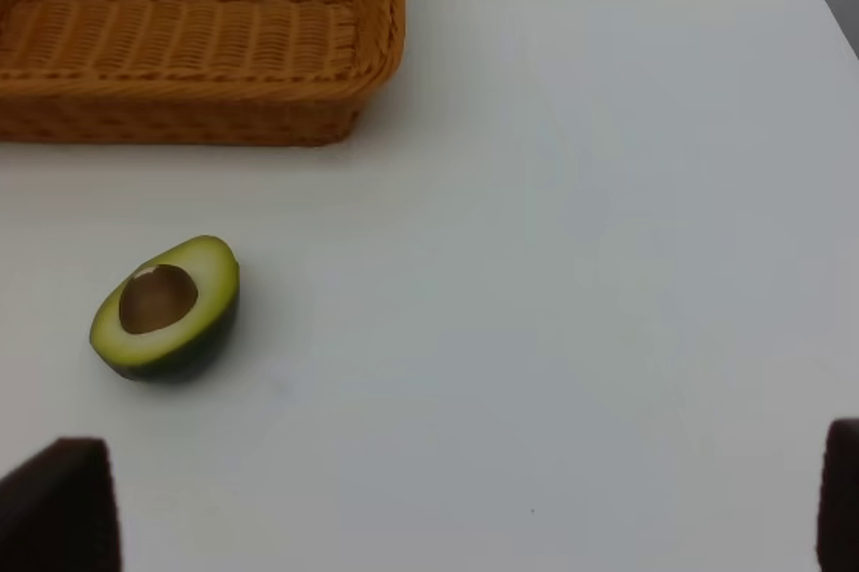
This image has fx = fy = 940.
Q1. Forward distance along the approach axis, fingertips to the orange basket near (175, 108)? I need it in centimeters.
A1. Roughly 41.5 cm.

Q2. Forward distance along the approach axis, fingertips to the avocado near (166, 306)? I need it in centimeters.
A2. Roughly 28.8 cm.

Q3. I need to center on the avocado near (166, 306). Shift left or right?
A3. Left.

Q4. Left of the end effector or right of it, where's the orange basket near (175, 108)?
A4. Left.

